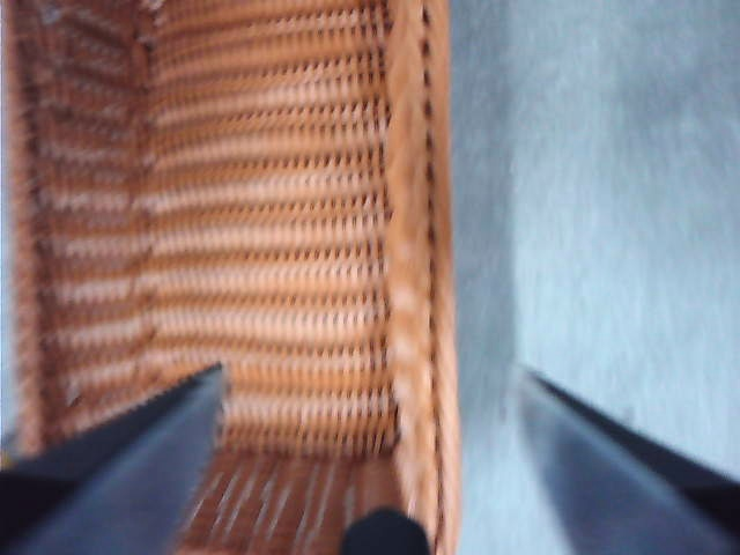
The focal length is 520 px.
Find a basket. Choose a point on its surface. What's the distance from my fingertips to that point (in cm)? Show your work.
Where the fingertips would meet: at (378, 376), depth ≈ 13.4 cm
Basket: at (229, 182), depth ≈ 26.0 cm
Ahead = object depth - fingertip depth = 26.0 - 13.4 = 12.6 cm
Right of the fingertips ≈ -7.4 cm
Down from the fingertips ≈ -7.3 cm
Total distance = sqrt(ahead^2 + right^2 + down^2) = sqrt(12.6^2 + (-7.4)^2 + (-7.3)^2) = 16.3 cm
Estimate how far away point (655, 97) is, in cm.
22.4
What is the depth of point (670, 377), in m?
0.229
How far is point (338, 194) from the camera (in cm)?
24.8
